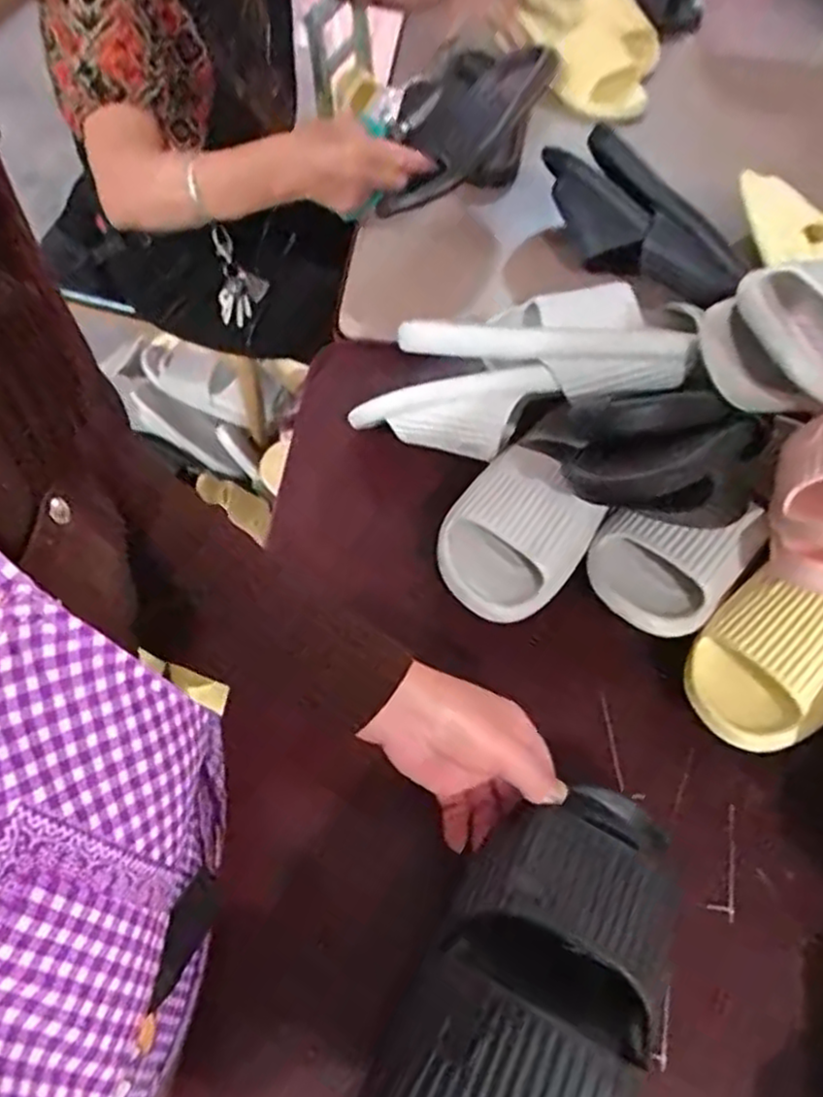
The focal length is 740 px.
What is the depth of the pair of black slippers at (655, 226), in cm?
74.8
